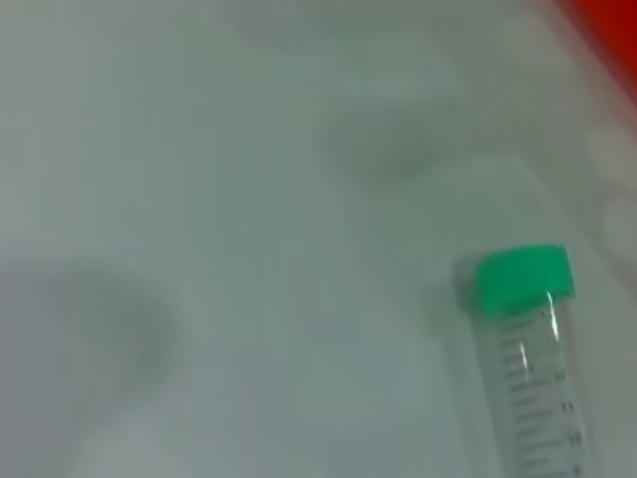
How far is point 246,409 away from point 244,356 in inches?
0.4 inches

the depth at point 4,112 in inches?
8.3 inches

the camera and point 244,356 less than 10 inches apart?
yep

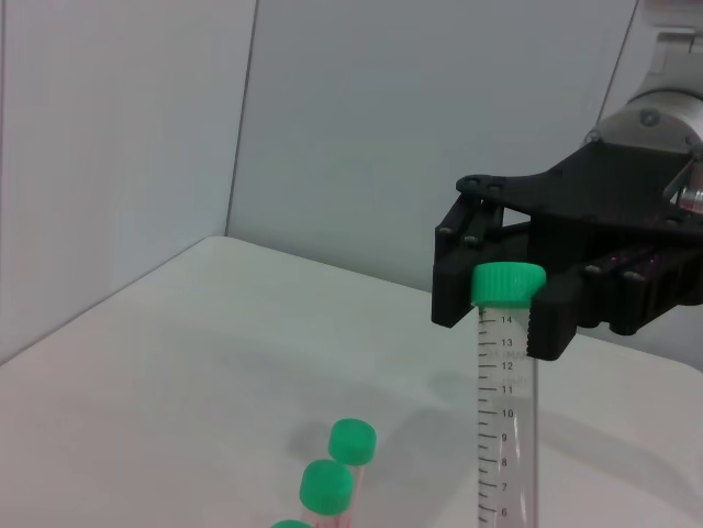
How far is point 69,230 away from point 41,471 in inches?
7.5 inches

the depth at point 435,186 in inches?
29.5 inches

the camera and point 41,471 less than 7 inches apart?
nope

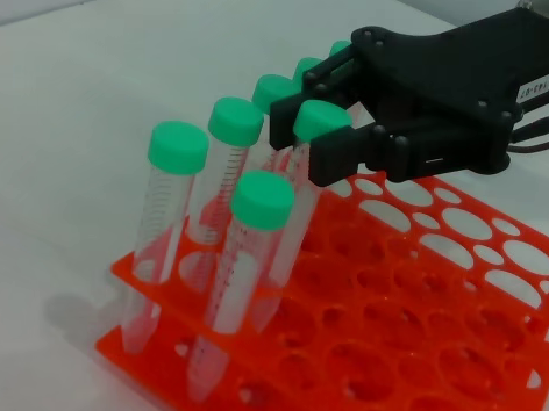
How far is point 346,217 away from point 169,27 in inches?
12.3 inches

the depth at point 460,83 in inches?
10.8 inches

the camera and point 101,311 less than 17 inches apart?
yep

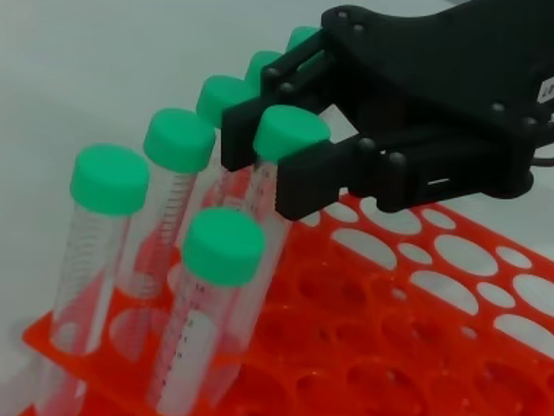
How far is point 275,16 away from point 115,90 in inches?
8.3 inches

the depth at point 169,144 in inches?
10.0 inches

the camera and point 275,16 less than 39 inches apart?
yep

